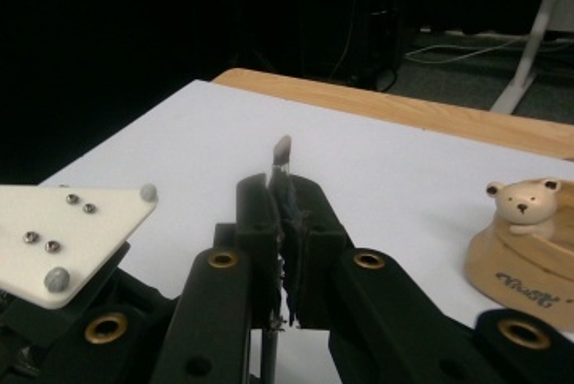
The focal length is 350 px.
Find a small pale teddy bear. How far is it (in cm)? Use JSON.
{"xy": [524, 198], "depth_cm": 20.4}
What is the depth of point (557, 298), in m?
0.22
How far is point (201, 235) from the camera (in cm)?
36.6
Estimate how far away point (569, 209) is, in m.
0.24
